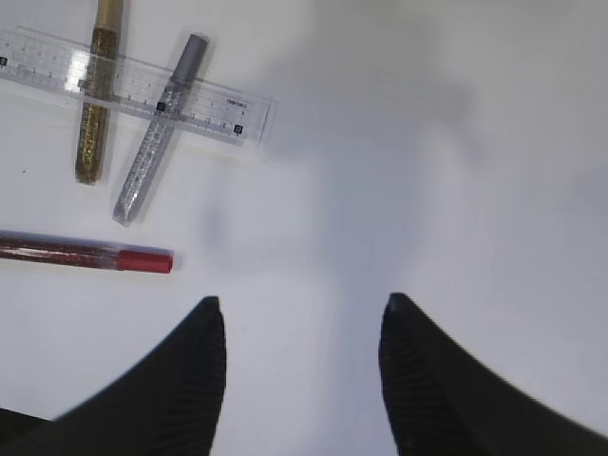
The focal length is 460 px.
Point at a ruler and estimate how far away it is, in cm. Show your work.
Location: (39, 61)
Edge pixels: (123, 112), (138, 61)
Apparent size = √((138 − 123)² + (112 − 61)²) = 53 px
True size ≈ 3.5 cm
Depth = focal length × true size / apparent size = 460 × 3.5 / 53 = 30.4 cm
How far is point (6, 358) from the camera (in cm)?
31.7
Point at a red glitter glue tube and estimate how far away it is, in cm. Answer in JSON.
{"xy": [26, 247], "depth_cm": 30.3}
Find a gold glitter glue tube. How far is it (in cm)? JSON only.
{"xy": [104, 43], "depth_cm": 29.7}
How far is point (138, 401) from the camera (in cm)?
7.3
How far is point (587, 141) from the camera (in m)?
0.32
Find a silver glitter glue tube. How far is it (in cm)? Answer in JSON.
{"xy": [159, 133], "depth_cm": 30.3}
